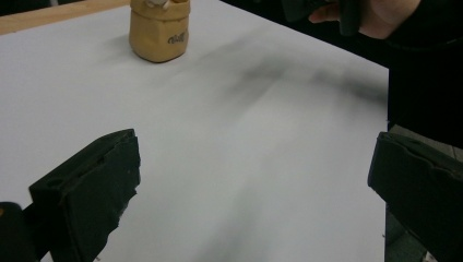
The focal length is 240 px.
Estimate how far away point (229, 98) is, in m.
0.311
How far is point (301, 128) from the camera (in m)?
0.298
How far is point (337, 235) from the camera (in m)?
0.205
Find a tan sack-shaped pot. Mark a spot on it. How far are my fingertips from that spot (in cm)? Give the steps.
Where the fingertips would meet: at (251, 146), depth ≈ 11.4 cm
Tan sack-shaped pot: at (158, 35), depth ≈ 30.7 cm
Ahead = object depth - fingertip depth = 30.7 - 11.4 = 19.3 cm
Right of the fingertips ≈ -10.4 cm
Down from the fingertips ≈ -13.2 cm
Distance = √(ahead² + right² + down²) = √(19.3² + (-10.4)² + (-13.2)²) = 25.6 cm
